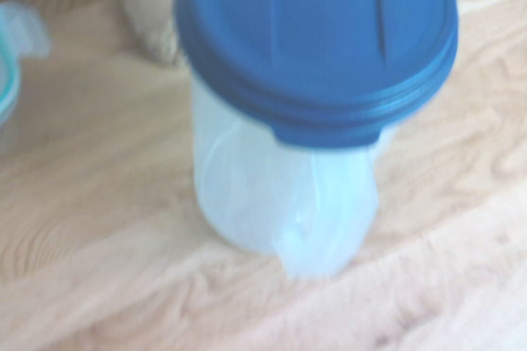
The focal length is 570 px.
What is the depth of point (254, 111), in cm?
24.2
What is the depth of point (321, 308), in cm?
40.5
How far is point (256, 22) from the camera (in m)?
0.25
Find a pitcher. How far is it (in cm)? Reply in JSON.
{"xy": [296, 188], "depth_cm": 32.5}
